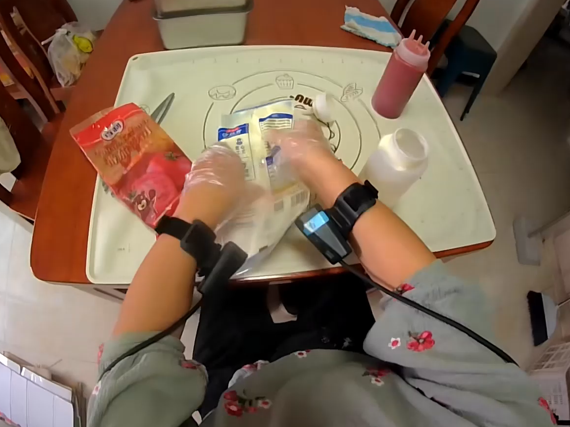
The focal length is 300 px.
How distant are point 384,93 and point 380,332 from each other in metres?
0.42

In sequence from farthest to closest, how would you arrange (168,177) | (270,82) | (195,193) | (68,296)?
1. (68,296)
2. (270,82)
3. (168,177)
4. (195,193)

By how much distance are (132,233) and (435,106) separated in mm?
651

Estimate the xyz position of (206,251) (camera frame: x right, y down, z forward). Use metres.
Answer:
(-0.083, 0.041, 0.312)

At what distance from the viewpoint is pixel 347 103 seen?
0.55m

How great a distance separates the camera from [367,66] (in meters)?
0.60

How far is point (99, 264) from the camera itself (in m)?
0.37

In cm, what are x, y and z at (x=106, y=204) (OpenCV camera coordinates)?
(-27.7, -1.0, 41.1)

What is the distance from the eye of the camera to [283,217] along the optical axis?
0.40 metres

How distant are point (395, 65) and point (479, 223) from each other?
12.76 inches

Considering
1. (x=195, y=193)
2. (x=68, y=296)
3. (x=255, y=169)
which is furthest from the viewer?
(x=68, y=296)

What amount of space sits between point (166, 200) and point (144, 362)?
22.6 cm

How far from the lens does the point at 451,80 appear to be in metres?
1.51

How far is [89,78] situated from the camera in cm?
51.9

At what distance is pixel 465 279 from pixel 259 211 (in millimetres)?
1492

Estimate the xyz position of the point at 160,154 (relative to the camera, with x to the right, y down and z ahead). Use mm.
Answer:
(-187, -86, 418)

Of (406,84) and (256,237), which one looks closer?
(256,237)

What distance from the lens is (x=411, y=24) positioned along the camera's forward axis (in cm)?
122.5

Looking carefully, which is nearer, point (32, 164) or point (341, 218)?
point (341, 218)

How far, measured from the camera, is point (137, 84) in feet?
1.68

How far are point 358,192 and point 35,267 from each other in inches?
19.64

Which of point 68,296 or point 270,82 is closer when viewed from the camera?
point 270,82

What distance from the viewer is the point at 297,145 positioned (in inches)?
15.03
